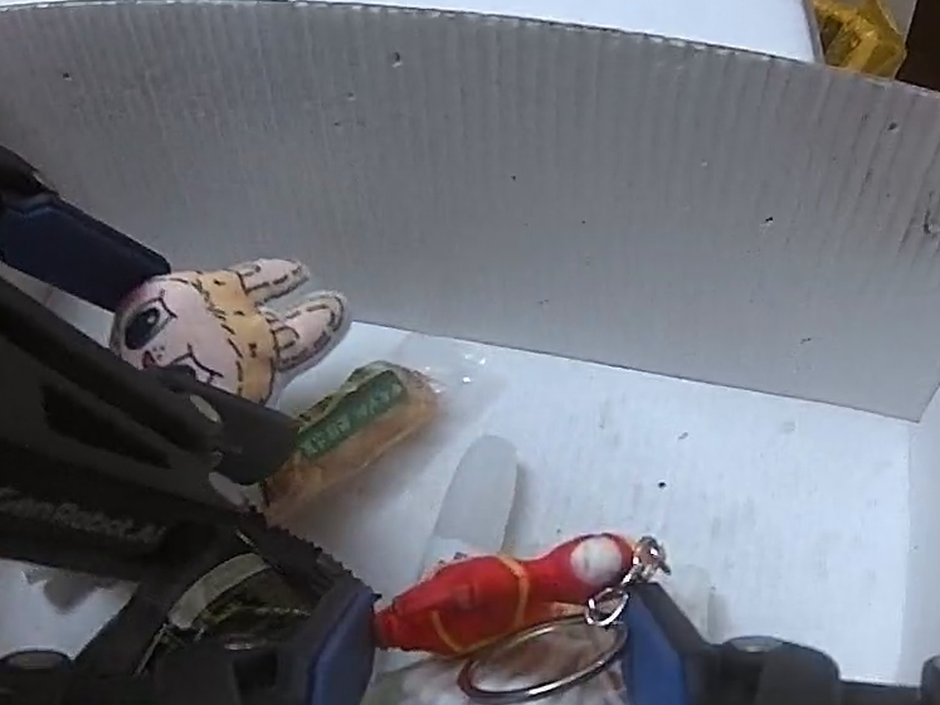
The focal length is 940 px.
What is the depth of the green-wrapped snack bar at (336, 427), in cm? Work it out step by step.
True size ≈ 2.1 cm
Opposite edges: (317, 400), (366, 470)
Size in pixels = √((366 − 317)² + (470 − 400)²) = 85 px
Distance from the camera = focal length × true size ÷ size in pixels = 940 × 2.1 ÷ 85 = 23.2 cm
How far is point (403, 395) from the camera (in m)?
0.233
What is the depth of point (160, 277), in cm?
21.0
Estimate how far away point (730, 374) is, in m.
0.247
